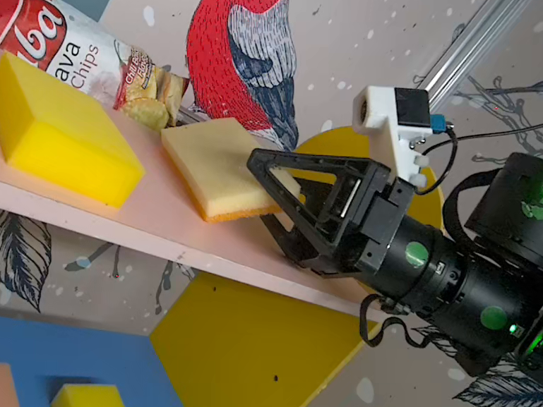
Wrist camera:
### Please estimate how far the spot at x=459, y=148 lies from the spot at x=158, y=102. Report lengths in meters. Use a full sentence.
The segment joining the spot at x=459, y=148 and the spot at x=158, y=102 has a length of 0.570 m.

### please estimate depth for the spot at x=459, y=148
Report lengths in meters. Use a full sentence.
The camera sees the spot at x=459, y=148 at a depth of 0.890 m.

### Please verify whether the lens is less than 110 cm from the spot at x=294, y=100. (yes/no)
Yes

